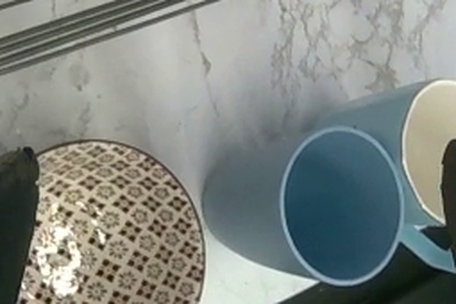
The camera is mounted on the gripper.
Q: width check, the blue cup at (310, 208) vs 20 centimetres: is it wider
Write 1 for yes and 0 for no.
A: 0
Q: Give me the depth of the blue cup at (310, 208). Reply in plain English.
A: Its depth is about 41.6 centimetres.
